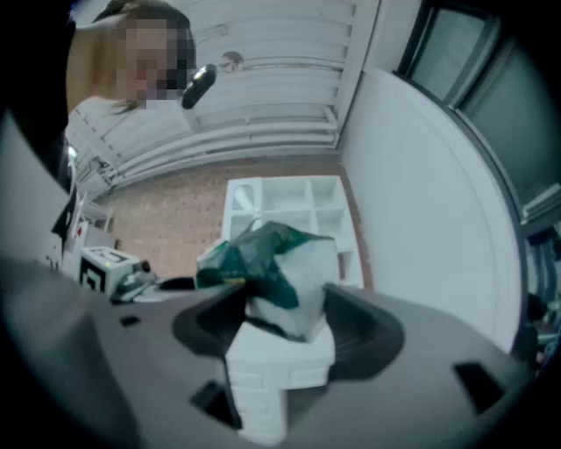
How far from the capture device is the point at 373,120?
855mm

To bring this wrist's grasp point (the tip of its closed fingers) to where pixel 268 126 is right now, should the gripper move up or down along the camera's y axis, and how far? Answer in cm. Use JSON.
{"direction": "up", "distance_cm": 101.2}

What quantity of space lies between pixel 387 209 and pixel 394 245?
0.302 metres

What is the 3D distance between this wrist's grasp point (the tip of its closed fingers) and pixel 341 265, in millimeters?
1184

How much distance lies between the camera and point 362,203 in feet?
4.155

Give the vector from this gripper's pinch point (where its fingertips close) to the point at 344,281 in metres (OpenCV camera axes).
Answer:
(0.537, 0.461, 0.908)

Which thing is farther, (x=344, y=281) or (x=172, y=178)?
(x=172, y=178)

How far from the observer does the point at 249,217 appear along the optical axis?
967 millimetres

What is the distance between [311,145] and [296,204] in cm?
82.0

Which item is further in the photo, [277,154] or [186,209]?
[277,154]

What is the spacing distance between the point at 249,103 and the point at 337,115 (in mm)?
1031

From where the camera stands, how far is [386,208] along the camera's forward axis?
36.51 inches

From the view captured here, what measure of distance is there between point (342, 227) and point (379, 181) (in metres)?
0.522

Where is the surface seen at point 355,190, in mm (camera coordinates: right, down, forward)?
(828, -348, 1380)

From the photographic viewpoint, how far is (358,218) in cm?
131.1

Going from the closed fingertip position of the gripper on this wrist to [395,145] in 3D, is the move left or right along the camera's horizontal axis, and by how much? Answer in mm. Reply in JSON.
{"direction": "right", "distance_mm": 830}

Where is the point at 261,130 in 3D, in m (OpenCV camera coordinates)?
(-0.221, -0.941, 1.199)

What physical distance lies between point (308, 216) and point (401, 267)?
84.1 centimetres

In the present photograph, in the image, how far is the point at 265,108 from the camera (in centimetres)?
128.3

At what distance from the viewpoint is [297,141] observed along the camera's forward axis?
149.2cm

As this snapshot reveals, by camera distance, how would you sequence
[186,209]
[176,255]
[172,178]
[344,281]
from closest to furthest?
[344,281]
[176,255]
[186,209]
[172,178]

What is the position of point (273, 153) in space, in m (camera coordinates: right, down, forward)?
(-0.117, -0.882, 1.593)

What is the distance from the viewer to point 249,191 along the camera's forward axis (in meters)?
1.049

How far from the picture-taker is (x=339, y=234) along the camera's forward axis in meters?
1.138

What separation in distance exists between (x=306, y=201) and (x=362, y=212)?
0.644 metres

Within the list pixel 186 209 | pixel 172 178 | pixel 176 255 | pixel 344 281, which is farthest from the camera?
pixel 172 178
